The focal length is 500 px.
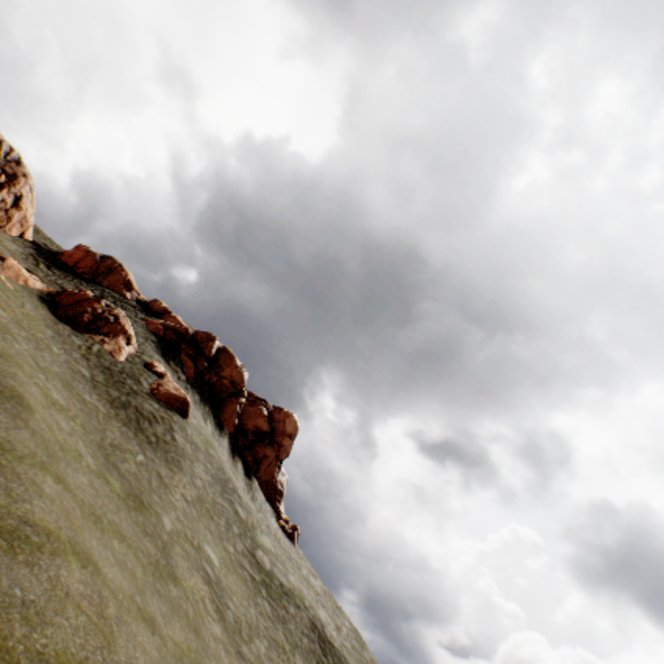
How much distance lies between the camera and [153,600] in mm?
13608

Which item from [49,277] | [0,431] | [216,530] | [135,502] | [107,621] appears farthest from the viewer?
[49,277]

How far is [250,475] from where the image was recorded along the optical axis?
44.9 meters

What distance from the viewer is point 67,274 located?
3930 cm

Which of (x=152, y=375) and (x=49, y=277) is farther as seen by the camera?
(x=49, y=277)

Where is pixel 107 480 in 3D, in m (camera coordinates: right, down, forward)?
(-8.00, 5.22, 17.15)

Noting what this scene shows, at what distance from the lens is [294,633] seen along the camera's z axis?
23.7 meters

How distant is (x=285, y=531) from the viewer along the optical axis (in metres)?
46.0

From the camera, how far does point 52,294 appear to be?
31233mm

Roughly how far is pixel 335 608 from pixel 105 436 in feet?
92.0

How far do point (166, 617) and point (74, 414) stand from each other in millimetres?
9077

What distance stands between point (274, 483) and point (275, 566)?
22.8m

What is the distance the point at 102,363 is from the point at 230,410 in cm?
1500

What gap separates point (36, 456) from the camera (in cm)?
1238

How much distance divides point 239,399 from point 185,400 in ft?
40.5

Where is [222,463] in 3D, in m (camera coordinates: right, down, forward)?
(-7.18, 8.39, 31.72)

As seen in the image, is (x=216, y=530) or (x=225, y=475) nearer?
(x=216, y=530)

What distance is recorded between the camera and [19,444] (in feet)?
39.6

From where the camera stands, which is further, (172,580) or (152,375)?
(152,375)

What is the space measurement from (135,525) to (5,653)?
10.2 metres

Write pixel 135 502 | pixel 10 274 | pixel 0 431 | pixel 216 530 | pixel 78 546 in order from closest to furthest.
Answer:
pixel 78 546 < pixel 0 431 < pixel 135 502 < pixel 216 530 < pixel 10 274

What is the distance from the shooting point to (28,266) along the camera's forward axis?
33.9 m

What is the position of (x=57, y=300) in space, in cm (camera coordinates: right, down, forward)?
(-1793, -202, 3108)
